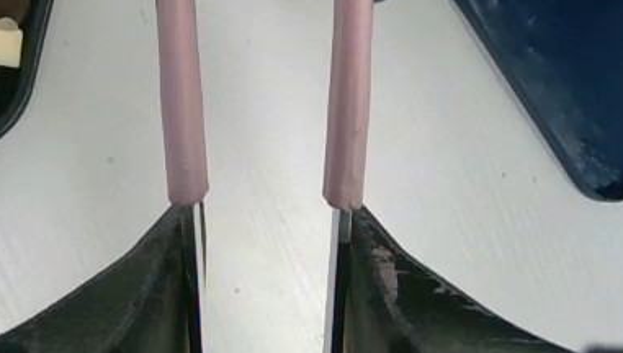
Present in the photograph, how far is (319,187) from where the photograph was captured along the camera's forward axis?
36.1cm

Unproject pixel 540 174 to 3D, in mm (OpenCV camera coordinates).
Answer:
(130, -2, 410)

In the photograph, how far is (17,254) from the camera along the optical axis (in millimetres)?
310

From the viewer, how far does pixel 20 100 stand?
0.954 ft

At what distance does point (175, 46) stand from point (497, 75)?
32.0 cm

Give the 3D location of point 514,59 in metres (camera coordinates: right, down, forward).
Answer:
(0.115, -0.067, 0.404)

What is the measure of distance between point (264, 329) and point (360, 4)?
263mm

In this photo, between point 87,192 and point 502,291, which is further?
point 502,291

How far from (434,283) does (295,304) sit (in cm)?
26.1

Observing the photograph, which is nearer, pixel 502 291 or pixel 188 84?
pixel 188 84

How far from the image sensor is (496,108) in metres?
0.40

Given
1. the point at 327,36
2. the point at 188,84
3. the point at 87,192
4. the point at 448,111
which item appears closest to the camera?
the point at 188,84

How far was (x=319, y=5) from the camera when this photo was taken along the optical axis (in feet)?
1.20

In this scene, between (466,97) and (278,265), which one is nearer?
(278,265)

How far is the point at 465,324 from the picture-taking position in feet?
0.28

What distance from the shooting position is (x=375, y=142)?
374 mm

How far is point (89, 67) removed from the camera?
32.2 cm

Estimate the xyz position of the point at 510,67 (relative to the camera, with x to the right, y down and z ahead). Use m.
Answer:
(0.111, -0.061, 0.397)

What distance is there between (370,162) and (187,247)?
262 millimetres

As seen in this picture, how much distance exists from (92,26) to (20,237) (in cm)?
10.2

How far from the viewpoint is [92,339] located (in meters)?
0.08

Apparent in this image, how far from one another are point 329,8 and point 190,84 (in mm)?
264

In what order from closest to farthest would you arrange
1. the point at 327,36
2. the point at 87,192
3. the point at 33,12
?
the point at 33,12
the point at 87,192
the point at 327,36
